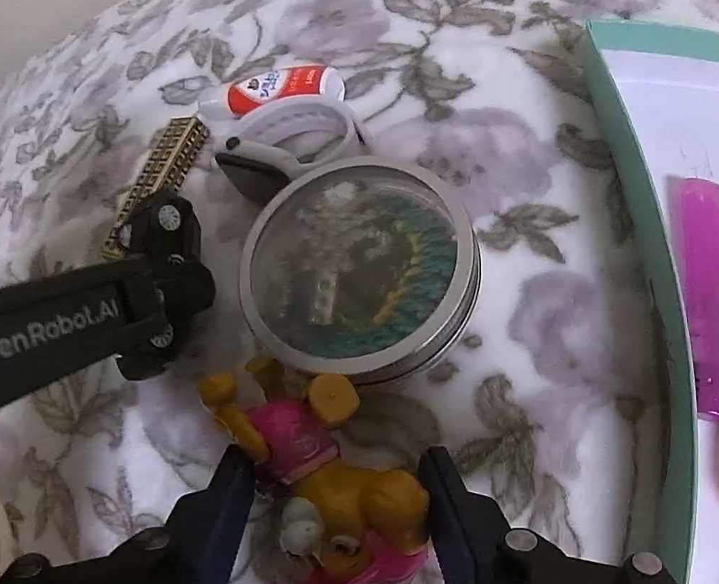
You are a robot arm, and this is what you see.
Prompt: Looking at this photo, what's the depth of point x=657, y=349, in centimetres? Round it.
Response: 11 centimetres

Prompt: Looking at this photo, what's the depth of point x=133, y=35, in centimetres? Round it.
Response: 31 centimetres

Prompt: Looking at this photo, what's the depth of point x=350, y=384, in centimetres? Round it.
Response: 11 centimetres

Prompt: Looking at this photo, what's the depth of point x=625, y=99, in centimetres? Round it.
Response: 14 centimetres

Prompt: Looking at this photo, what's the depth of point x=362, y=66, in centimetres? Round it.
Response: 19 centimetres

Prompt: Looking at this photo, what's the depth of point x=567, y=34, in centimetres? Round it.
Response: 16 centimetres

